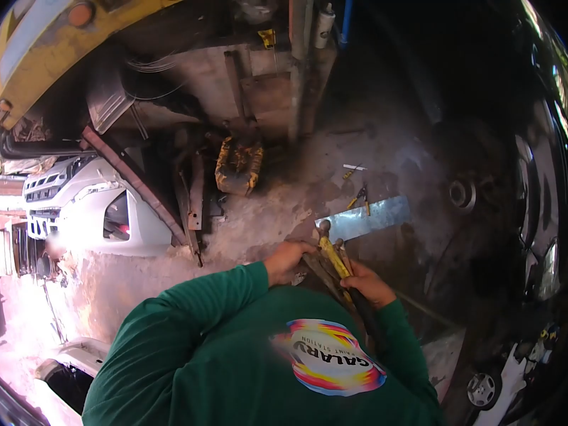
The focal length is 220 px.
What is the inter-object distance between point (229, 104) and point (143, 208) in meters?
0.752

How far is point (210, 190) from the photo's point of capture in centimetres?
138.1

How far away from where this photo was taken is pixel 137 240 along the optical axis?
103.9cm

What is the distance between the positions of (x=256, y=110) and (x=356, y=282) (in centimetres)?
99.4

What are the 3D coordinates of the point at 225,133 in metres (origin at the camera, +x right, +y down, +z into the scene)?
(-0.385, -0.535, 1.358)

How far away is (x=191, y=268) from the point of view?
1396 mm

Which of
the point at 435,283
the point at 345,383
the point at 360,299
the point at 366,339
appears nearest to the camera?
the point at 345,383

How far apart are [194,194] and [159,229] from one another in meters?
0.310

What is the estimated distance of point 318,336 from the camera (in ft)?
0.974

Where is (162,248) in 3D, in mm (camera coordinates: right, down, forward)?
(-803, 237, 1269)

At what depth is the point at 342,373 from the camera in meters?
0.213

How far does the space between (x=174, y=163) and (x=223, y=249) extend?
677 mm

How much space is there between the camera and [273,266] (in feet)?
1.443

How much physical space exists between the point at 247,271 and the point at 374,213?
130.5cm

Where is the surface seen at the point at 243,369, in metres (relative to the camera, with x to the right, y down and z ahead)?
(-0.038, 0.154, 0.172)

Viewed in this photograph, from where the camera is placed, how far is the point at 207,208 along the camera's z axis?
140.7 centimetres

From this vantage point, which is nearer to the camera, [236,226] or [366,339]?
[366,339]

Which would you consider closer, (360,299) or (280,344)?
(280,344)

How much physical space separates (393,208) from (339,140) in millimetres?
643

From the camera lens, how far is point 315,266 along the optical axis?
48.5 centimetres

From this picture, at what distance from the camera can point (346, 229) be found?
146.9 cm

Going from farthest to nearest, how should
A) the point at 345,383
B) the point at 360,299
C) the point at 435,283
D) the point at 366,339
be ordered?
the point at 435,283 → the point at 360,299 → the point at 366,339 → the point at 345,383
